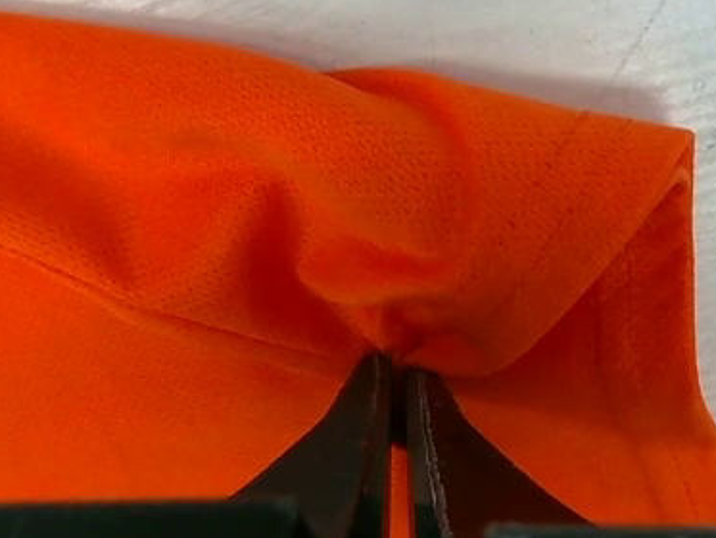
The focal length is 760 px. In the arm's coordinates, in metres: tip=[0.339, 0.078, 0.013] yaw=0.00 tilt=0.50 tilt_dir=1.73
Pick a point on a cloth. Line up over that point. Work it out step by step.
Cloth: at (91, 262)
Spot straight below the gripper: (401, 369)
Error right in the picture ~ -0.053 m
Error up in the picture ~ 0.027 m
Picture right, in the arm's axes = (cos(yaw), sin(yaw)) = (cos(0.00), sin(0.00)) = (1.000, 0.000)
Picture up, in the arm's axes = (-sin(yaw), cos(yaw)) = (0.000, 1.000)
Move = error right * picture right + error up * picture up = -0.053 * (1.000, 0.000) + 0.027 * (0.000, 1.000) = (-0.053, 0.027) m
Target = tip + move = (0.339, 0.078) + (-0.053, 0.027) = (0.286, 0.105) m
Length of the move = sqrt((-0.053)**2 + 0.027**2) = 0.059 m
Lined up to begin with (within 0.02 m)? 0.059 >= 0.02, so no
